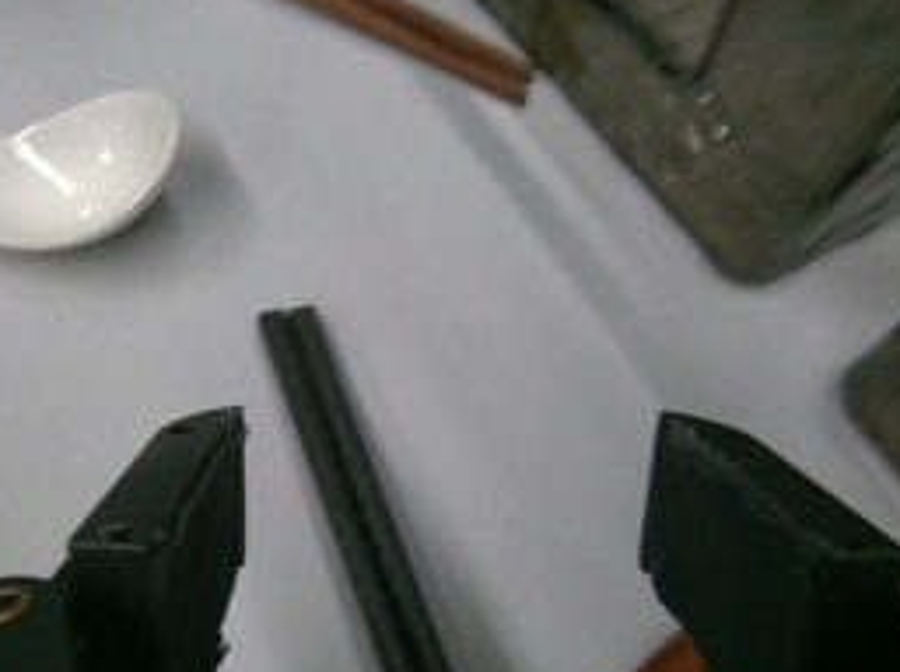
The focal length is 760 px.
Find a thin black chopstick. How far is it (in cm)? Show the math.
Location: (372, 554)
Opposite edges: (351, 579), (403, 559)
Apparent size = √((403 - 351)² + (579 - 559)²) = 56 px
Actual size ≈ 1.1 cm
Distance = focal length × actual size / apparent size = 760 × 1.1 / 56 = 14.9 cm
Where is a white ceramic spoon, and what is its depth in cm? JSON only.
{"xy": [40, 190], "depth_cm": 17.6}
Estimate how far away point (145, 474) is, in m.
0.080
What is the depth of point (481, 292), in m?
0.174
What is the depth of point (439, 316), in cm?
17.2
